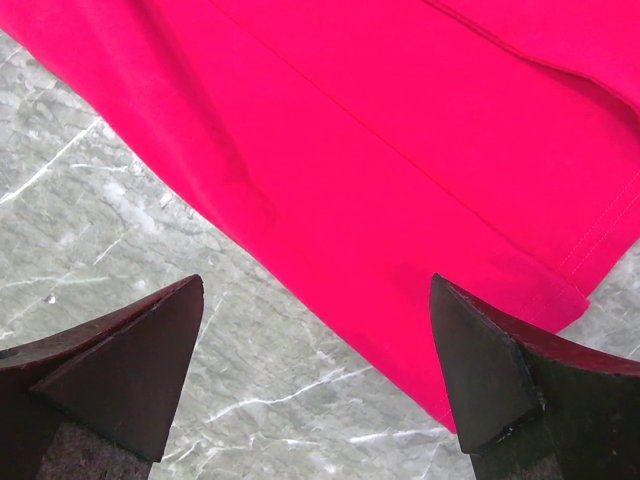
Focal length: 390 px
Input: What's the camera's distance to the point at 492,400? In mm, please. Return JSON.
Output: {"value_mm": 92}
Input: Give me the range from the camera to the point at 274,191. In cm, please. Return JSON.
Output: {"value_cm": 24.3}
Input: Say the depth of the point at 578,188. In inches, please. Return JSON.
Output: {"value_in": 8.2}
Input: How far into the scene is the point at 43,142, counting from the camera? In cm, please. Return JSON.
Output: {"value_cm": 27.9}
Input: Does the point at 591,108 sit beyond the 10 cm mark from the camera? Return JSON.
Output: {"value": true}
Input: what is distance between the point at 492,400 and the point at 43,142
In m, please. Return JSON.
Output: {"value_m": 0.324}
